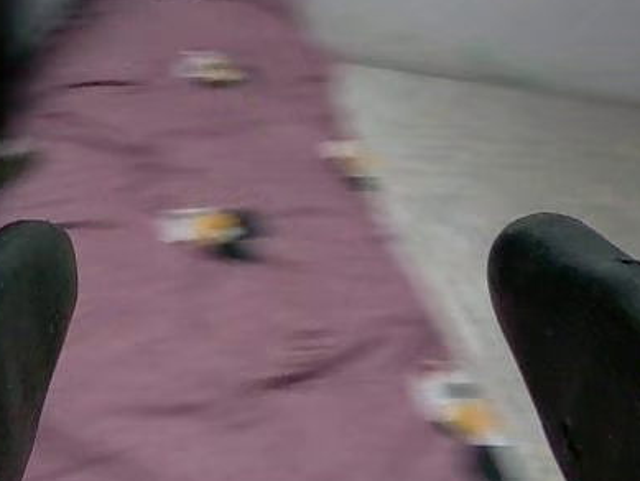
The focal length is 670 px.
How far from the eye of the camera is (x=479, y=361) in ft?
2.108

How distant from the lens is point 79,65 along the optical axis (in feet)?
3.080

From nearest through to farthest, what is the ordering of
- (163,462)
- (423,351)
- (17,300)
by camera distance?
(17,300) < (163,462) < (423,351)

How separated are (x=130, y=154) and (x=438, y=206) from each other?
390mm

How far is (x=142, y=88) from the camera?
0.894 metres

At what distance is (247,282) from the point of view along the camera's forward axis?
2.145 ft

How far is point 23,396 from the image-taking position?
0.079 m

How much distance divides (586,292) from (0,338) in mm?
66

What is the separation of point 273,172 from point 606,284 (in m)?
0.756

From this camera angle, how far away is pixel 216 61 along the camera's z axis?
0.984 m

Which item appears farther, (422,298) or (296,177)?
(296,177)

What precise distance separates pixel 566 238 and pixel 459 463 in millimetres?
460

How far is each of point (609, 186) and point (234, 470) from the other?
789mm

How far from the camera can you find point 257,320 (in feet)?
1.990

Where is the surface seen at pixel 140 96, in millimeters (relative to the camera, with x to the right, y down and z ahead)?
(-241, -194, 880)

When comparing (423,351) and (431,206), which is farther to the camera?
(431,206)

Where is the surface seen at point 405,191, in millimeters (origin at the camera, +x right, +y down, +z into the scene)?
(107, -63, 873)

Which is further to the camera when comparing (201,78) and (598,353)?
(201,78)

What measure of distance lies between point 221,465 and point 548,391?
411 millimetres

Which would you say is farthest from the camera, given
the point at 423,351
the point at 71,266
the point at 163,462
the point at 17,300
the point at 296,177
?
the point at 296,177

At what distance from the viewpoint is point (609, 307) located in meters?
0.077

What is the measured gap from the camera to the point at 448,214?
85.7cm

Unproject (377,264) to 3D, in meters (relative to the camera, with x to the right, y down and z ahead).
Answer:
(0.059, 0.025, 0.723)
